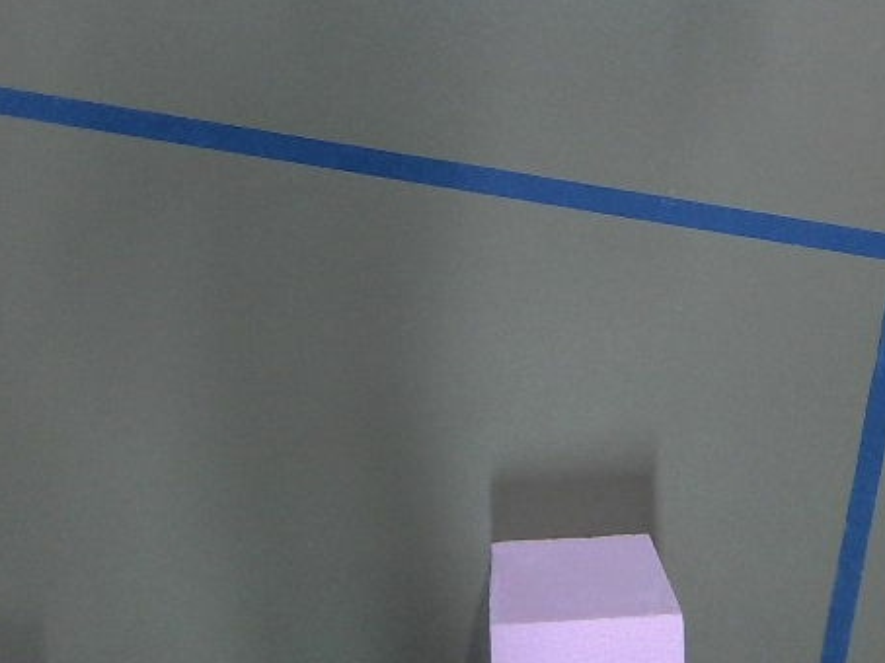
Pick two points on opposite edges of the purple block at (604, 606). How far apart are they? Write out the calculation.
Physical span ≈ 6.1 cm
Edges: (490, 606), (677, 606)
Span in the image = 677 − 490 = 187 px
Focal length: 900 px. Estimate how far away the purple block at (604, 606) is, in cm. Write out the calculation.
Depth = focal length × physical span / span in the image = 900 × 6.1 / 187 = 29.4 cm
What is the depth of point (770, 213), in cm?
34.2
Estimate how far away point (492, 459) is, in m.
0.34
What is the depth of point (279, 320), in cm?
33.7
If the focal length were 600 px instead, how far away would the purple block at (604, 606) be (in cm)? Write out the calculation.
Depth = focal length × physical span / span in the image = 600 × 6.1 / 187 = 19.6 cm
